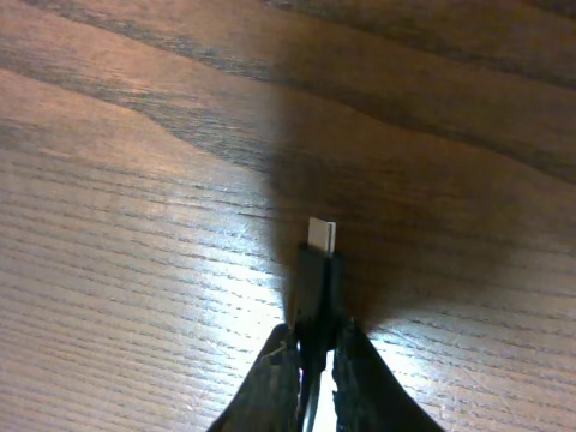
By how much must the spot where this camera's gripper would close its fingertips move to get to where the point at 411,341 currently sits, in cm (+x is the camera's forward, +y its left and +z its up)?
(0.1, -2.7, 0.3)

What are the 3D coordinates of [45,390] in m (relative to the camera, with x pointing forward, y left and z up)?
(0.129, 0.079, -0.057)

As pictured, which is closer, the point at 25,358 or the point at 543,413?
the point at 543,413

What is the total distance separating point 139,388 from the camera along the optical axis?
0.120 metres

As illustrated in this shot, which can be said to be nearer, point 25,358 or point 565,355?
point 565,355

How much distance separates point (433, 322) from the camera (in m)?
0.092

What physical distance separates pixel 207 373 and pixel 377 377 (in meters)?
0.061

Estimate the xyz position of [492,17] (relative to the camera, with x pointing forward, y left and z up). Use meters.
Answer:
(0.069, -0.037, 0.036)

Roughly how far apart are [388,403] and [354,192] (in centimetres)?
4.3

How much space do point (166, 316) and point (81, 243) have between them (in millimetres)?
30

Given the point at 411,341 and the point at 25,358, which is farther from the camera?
the point at 25,358

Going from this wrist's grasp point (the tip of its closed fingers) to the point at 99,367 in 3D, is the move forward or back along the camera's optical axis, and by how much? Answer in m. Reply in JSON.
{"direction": "forward", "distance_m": 0.025}

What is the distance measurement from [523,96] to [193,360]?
0.341ft

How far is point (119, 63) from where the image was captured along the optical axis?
86 millimetres

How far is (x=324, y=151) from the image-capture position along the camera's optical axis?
0.275ft

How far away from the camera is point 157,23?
82 mm

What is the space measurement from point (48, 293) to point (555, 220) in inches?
5.16

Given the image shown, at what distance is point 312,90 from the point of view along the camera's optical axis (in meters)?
0.080

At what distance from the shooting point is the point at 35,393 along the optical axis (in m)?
0.130

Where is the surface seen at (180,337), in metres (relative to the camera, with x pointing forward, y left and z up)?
(0.110, 0.030, -0.034)

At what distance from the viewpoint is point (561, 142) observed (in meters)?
0.074

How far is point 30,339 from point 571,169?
15.1 centimetres

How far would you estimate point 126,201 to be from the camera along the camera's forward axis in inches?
3.86

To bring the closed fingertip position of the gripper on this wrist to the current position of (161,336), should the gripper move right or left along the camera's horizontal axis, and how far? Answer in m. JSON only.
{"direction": "left", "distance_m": 0.039}

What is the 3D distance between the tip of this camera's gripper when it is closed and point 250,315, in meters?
0.018
